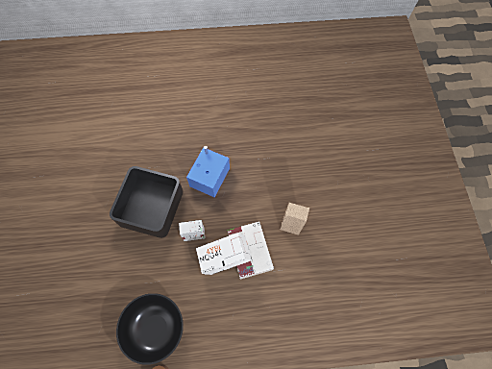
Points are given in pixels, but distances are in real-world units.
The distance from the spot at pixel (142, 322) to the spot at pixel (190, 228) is 0.21 m.
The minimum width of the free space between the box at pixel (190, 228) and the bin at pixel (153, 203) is 0.03 m.
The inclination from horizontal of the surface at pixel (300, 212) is 1°.
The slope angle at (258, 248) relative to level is 0°.
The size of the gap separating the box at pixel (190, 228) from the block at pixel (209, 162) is 0.08 m.
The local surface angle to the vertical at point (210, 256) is 69°.
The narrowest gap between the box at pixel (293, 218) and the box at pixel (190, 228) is 0.17 m.
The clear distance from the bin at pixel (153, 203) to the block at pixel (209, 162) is 0.02 m.
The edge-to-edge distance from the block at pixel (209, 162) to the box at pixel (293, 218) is 0.16 m.
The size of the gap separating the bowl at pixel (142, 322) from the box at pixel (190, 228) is 0.12 m.
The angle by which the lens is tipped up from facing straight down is 22°.
